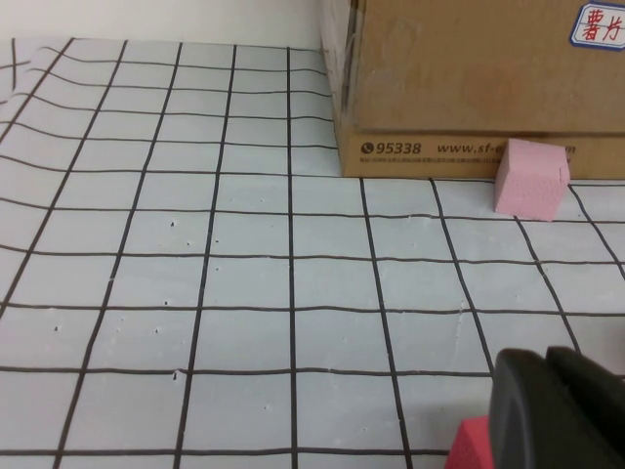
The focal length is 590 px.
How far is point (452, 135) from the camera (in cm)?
38.5
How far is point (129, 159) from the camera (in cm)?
40.9
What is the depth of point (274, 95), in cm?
49.2
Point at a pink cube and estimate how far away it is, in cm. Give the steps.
Location: (532, 176)
Opposite edges: (527, 218), (538, 144)
Size in the image = √((538 − 527)² + (218 − 144)²) = 75 px
True size ≈ 4.8 cm
Depth = focal length × true size ÷ size in the image = 590 × 4.8 ÷ 75 = 37.8 cm
